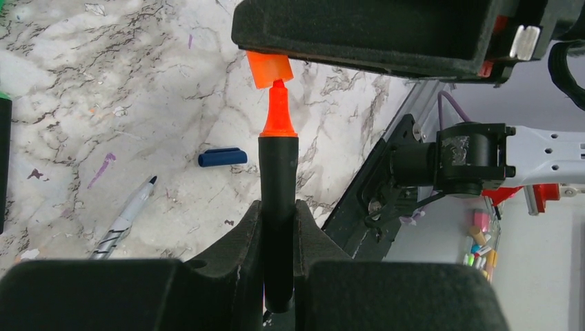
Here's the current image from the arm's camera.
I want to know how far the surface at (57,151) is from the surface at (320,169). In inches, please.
A straight line from the surface at (57,151) to the surface at (320,169) would be 9.5 in long.
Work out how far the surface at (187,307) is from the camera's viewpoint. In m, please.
From the lens, the surface at (187,307) is about 0.044 m away.
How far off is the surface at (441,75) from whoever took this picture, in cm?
The camera is separated from the surface at (441,75) by 9.3 cm.
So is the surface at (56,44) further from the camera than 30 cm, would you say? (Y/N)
N.
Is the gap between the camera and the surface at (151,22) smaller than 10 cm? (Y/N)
N.
